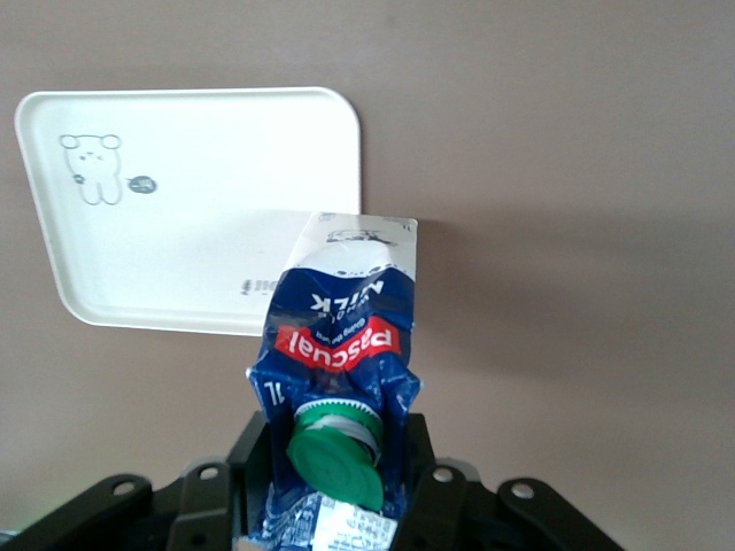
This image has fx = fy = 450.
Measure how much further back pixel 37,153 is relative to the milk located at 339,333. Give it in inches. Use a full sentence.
The depth offset of pixel 37,153 relative to the milk located at 339,333 is 9.5 inches.
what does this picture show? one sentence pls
A black gripper holds a blue and white Pascual milk pouch with a green cap, partly over a white tray with a bear drawing on a plain brownish surface.
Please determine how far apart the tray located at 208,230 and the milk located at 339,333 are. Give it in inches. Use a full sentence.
The tray located at 208,230 and the milk located at 339,333 are 11.5 inches apart.
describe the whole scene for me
A black gripper is holding a crumpled blue and white Pascual milk pouch with a green screw cap. Behind it, a white rounded tray with a small bear drawing lies on a plain greyish-brown surface. The pouch overlaps the tray's lower right corner, and a soft shadow falls to the right.
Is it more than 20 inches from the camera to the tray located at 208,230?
no
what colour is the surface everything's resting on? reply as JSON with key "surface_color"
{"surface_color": "greyish brown"}
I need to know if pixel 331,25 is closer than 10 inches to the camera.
no
